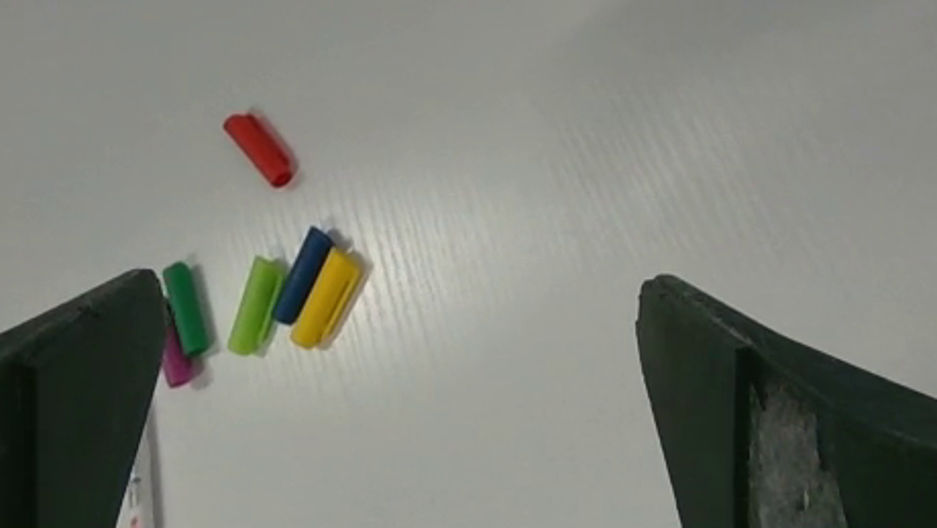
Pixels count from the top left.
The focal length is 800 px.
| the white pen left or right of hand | left |
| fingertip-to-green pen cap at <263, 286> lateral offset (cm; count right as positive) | -7 |
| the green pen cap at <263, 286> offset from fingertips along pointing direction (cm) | 10 |
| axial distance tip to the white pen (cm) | 3 |
